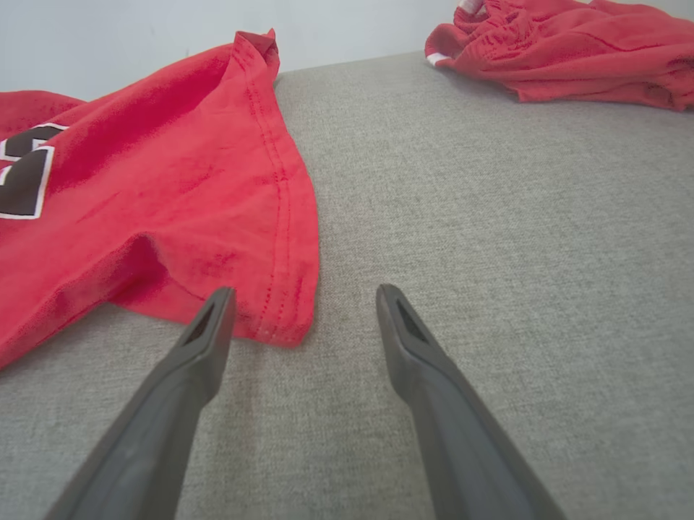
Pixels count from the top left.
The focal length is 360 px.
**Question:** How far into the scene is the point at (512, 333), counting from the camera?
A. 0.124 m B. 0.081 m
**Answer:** A. 0.124 m

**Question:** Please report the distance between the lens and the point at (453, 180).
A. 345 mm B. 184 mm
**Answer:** B. 184 mm

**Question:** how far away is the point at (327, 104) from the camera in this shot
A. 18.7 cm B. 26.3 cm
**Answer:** B. 26.3 cm

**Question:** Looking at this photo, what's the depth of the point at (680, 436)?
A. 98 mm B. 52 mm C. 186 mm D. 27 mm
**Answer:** A. 98 mm

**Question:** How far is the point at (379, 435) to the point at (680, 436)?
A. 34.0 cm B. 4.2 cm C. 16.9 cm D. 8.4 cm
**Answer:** D. 8.4 cm

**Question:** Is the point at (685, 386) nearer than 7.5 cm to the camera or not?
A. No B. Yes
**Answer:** A. No

